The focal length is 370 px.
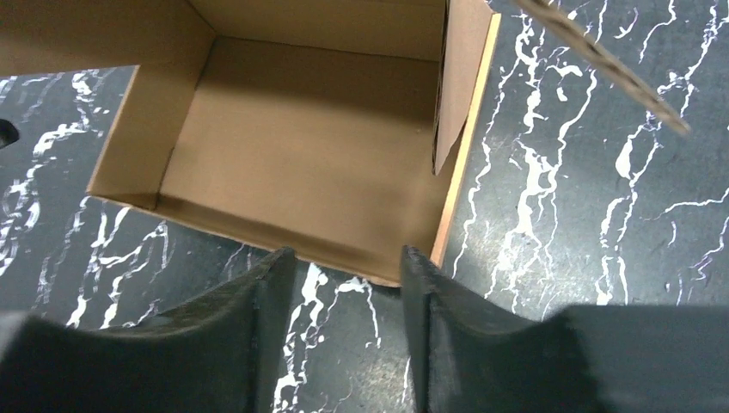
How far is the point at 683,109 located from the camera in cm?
25.5

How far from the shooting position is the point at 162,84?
31.0 cm

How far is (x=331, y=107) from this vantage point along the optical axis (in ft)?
1.029

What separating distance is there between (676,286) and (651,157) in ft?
0.284

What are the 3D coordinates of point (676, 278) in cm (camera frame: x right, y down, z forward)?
(19.8, 4.3, 23.4)

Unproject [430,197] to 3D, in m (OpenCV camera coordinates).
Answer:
(0.049, -0.010, 0.279)

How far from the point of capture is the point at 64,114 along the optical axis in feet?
1.243

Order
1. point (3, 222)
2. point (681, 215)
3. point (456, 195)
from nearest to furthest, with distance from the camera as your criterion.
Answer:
point (456, 195) < point (681, 215) < point (3, 222)

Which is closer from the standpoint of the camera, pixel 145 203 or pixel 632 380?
pixel 632 380

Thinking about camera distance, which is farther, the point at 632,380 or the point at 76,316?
the point at 76,316

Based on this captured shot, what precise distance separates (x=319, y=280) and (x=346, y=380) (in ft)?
0.241

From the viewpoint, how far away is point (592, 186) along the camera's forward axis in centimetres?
25.7

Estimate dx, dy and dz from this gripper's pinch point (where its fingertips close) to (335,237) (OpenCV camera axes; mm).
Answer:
(-15, 4, 139)

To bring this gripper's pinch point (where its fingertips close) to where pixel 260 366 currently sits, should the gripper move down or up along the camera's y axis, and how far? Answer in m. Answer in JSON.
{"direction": "down", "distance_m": 0.023}

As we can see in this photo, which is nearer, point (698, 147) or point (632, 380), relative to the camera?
point (632, 380)

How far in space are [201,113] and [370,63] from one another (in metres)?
0.162

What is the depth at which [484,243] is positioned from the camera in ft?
0.866

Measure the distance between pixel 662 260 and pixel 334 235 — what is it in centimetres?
22.2

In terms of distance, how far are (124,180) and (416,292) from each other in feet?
0.937

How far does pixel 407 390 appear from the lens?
254mm

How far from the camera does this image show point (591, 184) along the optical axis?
0.257m

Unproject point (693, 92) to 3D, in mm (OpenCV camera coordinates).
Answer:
(228, -82, 256)

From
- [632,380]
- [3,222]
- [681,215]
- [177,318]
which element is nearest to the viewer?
[632,380]

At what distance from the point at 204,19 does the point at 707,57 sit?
1.290ft

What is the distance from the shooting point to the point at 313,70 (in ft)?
1.066

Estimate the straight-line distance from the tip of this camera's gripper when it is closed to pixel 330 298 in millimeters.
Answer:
140

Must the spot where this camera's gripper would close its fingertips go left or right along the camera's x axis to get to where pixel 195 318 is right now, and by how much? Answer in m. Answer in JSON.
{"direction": "left", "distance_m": 0.026}
